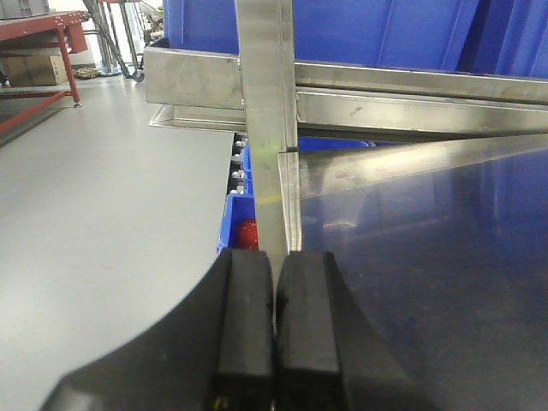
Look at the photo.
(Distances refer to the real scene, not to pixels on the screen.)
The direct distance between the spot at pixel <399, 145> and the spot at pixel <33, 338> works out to 115 cm.
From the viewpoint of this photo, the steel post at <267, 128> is 52 cm away.
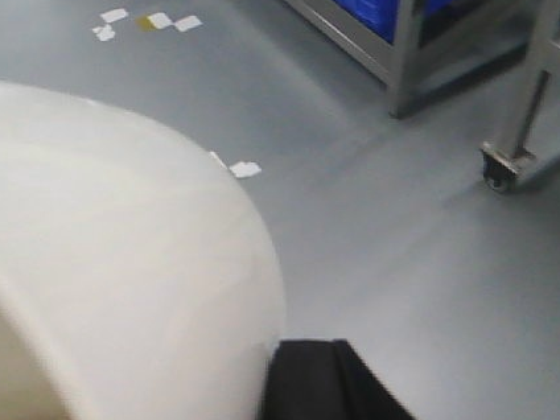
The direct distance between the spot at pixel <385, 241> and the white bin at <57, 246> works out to 123 cm.
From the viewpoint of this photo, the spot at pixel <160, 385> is 9 cm away.
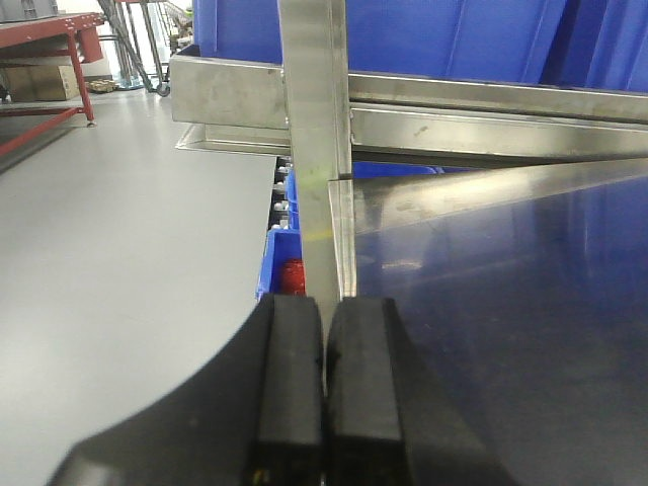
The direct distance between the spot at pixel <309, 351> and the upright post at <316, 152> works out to 44 cm.
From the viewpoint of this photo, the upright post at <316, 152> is 52 cm away.
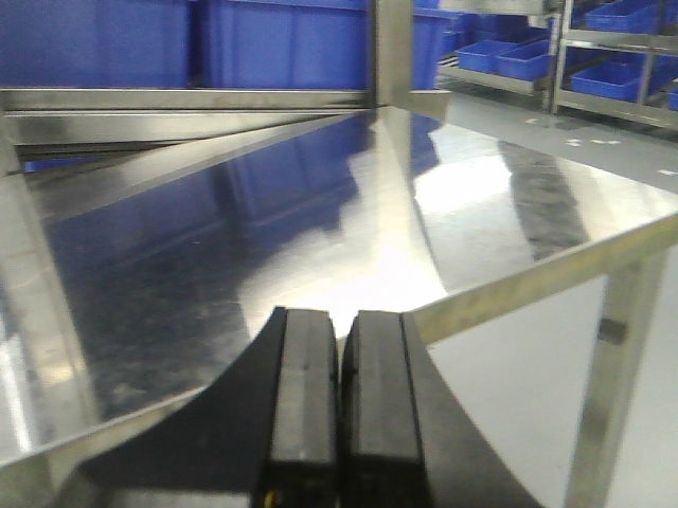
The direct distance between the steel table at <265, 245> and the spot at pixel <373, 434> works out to 35 cm.
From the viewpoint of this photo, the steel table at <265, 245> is 42 cm away.
